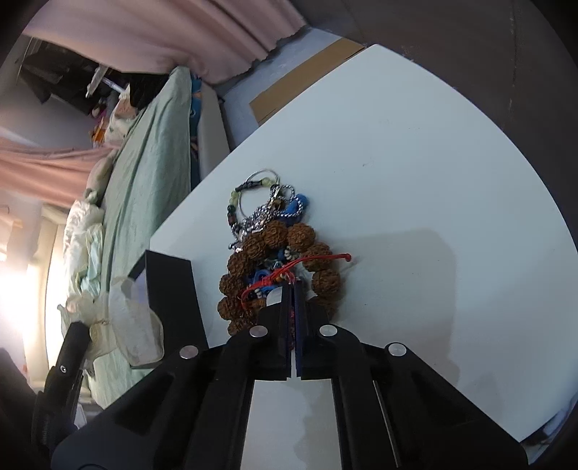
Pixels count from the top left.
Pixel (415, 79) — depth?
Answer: Somewhere near 13.6 cm.
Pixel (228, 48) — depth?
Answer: Somewhere near 103.3 cm.
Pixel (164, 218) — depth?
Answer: Somewhere near 41.7 cm.
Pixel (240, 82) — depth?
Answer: Somewhere near 131.6 cm.
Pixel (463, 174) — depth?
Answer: Somewhere near 10.7 cm.
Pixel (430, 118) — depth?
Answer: Somewhere near 12.6 cm.
